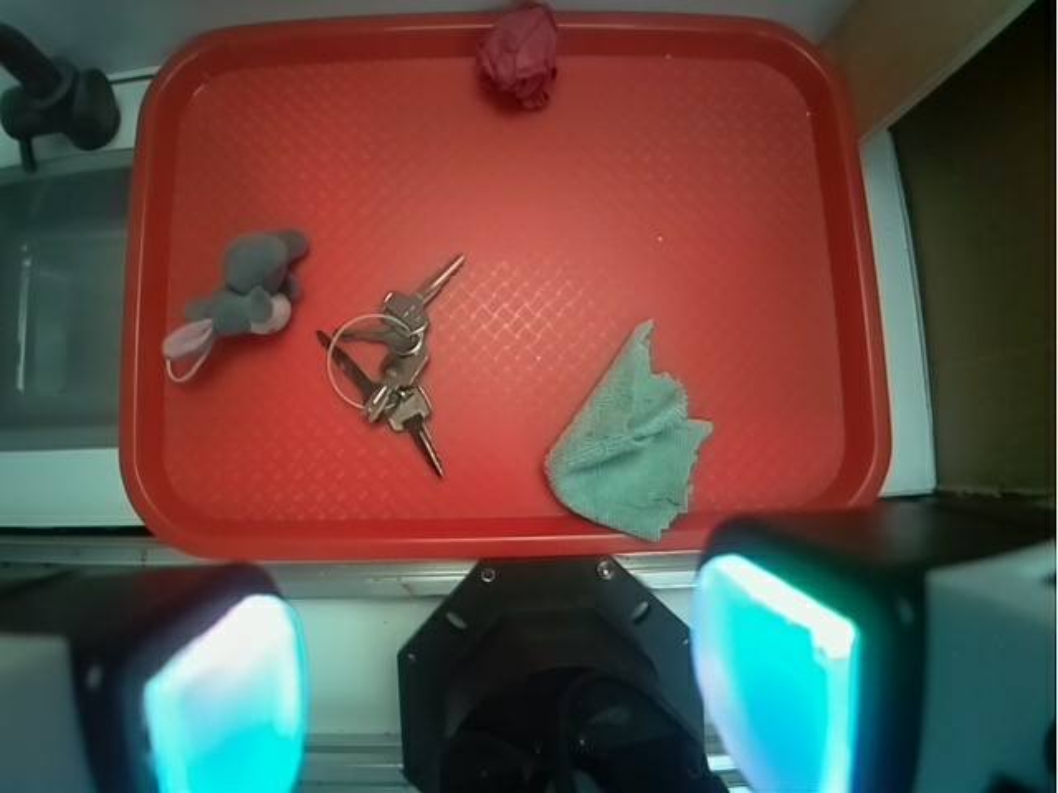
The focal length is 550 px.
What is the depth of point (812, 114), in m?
0.304
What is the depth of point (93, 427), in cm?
29.2
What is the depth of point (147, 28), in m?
0.285
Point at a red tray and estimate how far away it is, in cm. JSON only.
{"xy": [728, 197], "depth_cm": 30.2}
